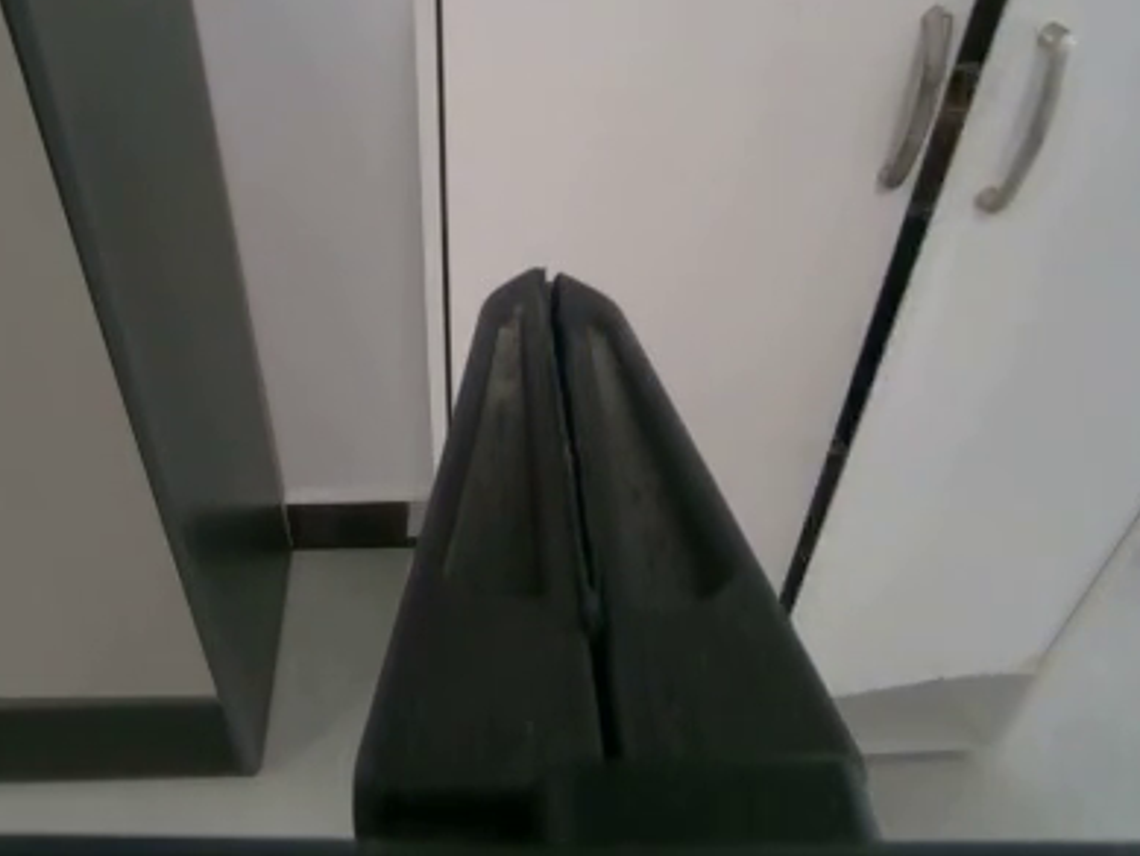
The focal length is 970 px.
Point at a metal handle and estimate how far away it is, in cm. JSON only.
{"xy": [933, 27], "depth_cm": 42.5}
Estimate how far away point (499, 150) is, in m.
0.457
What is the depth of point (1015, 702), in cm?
82.9
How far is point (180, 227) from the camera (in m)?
0.638
